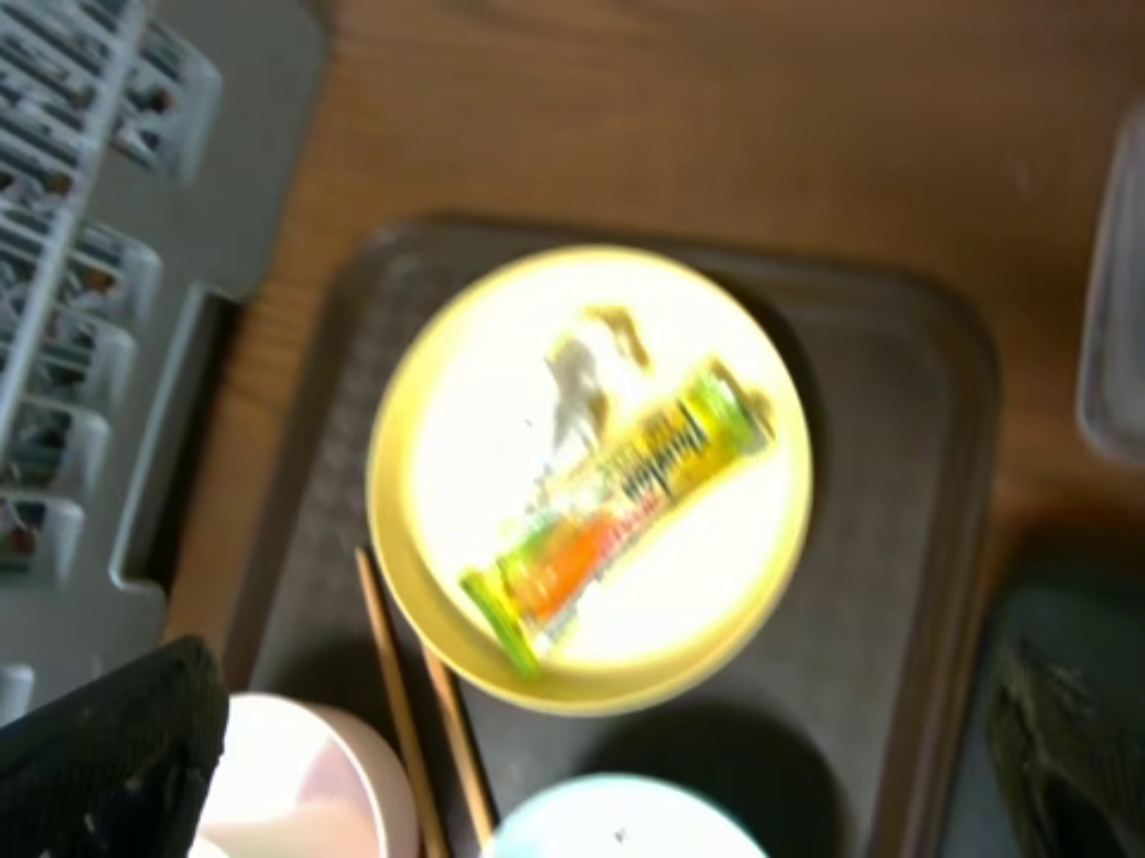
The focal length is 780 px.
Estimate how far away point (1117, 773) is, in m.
0.07
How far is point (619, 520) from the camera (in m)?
0.31
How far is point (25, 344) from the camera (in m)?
0.31
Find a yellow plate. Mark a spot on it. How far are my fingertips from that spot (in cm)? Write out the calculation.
Where the fingertips would meet: at (594, 709), depth ~ 9.5 cm
Yellow plate: at (685, 599), depth ~ 30.2 cm
Ahead = object depth - fingertip depth = 30.2 - 9.5 = 20.7 cm
Right of the fingertips ~ 3.5 cm
Down from the fingertips ~ 3.3 cm
Total distance = sqrt(ahead**2 + right**2 + down**2) = sqrt(20.7**2 + 3.5**2 + 3.3**2) = 21.3 cm
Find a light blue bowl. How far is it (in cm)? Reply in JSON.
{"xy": [607, 813], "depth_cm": 28.7}
